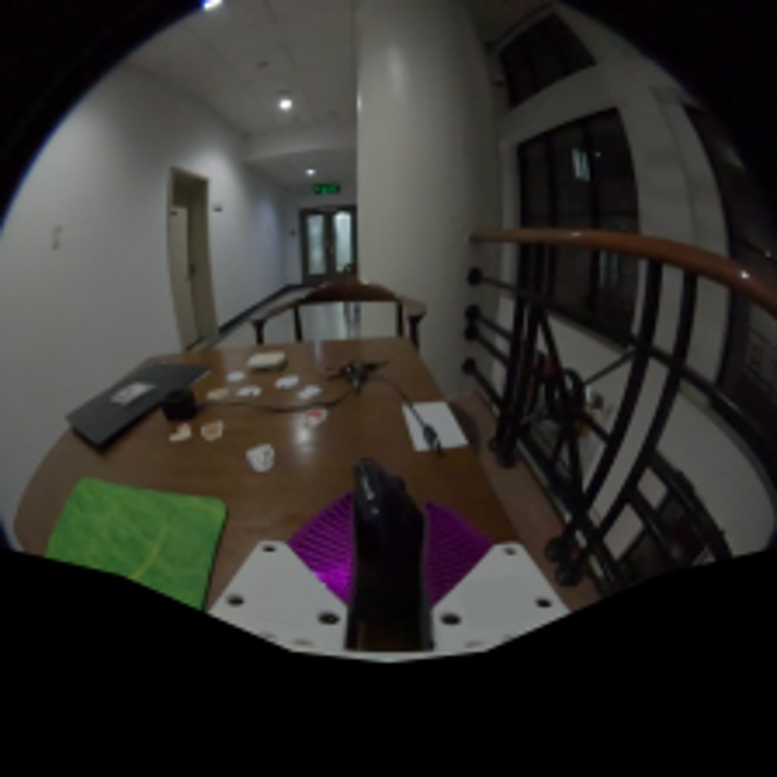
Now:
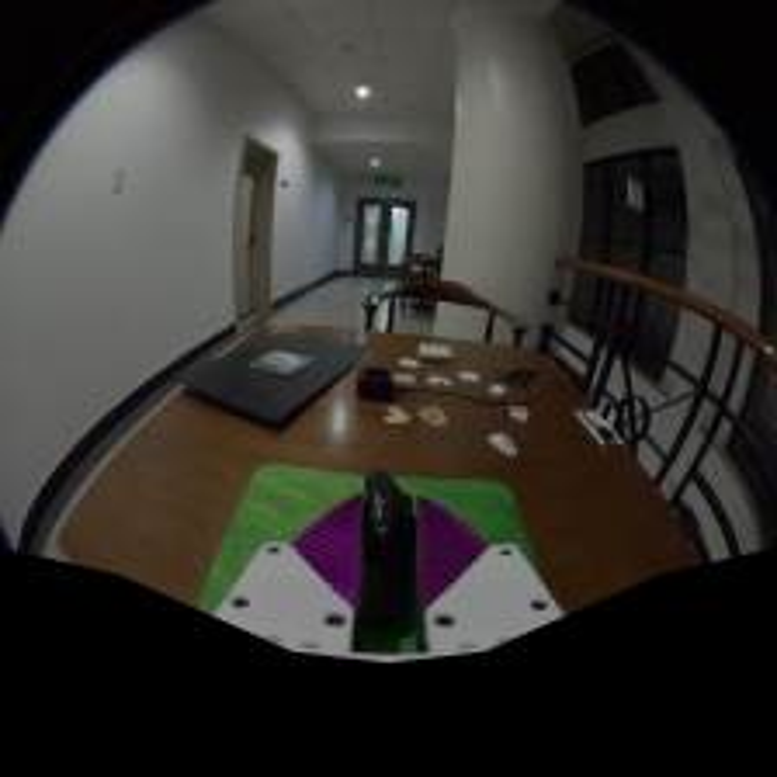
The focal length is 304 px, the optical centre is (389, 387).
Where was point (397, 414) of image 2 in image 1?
[183, 431]
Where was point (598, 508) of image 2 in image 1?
hidden
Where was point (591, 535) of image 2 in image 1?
hidden
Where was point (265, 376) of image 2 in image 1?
[114, 407]
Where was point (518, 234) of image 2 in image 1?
[424, 218]
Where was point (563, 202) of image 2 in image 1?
[471, 175]
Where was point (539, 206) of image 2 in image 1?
[443, 184]
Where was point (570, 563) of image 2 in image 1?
hidden
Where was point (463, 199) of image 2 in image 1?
[367, 194]
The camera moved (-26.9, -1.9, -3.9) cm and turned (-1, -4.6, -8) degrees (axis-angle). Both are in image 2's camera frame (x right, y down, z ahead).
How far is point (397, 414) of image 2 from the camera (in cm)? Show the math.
Same point in image 1: (183, 431)
Lens distortion: too large to triangulate
Depth by eye ≈ 40.4 cm
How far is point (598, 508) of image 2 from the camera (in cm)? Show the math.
Same point in image 1: hidden, so can't triangulate
Depth by eye ≈ 25.5 cm
